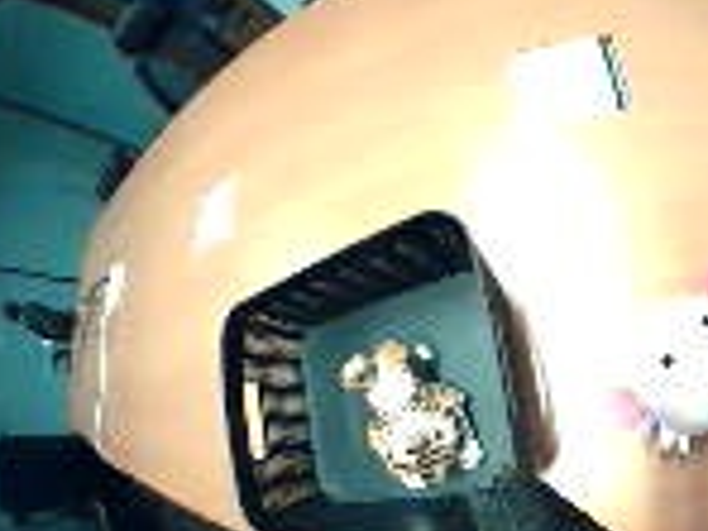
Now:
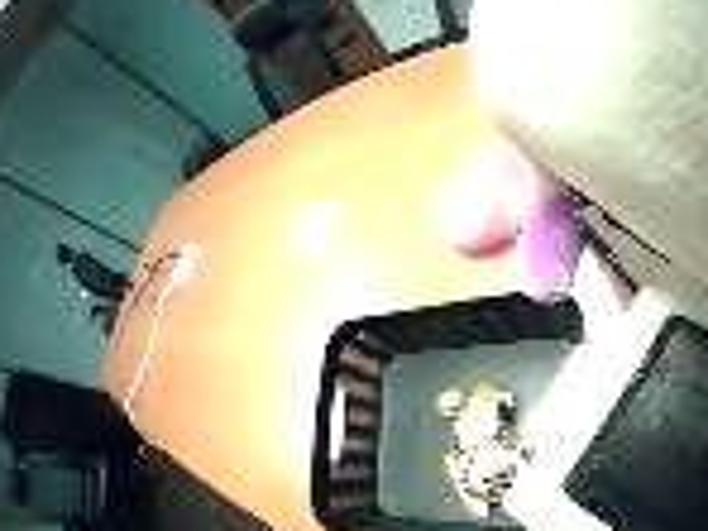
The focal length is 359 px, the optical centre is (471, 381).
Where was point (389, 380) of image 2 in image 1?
[307, 358]
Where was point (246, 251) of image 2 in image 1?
[161, 255]
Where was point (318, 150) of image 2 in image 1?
[212, 132]
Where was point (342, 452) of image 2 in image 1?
[266, 445]
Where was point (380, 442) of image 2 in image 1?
[311, 426]
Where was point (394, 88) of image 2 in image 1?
[277, 47]
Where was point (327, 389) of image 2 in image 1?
[235, 381]
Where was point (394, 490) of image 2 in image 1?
[333, 476]
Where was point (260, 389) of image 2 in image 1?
[197, 396]
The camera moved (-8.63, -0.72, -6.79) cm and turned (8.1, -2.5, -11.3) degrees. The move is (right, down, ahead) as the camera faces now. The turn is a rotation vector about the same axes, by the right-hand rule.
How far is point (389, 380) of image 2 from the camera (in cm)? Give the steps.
Match in image 1: (307, 358)
Lens distortion: too large to triangulate
Depth by eye ≈ 60.8 cm
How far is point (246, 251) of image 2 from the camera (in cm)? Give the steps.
Match in image 1: (161, 255)
Lens distortion: too large to triangulate
Depth by eye ≈ 95.0 cm
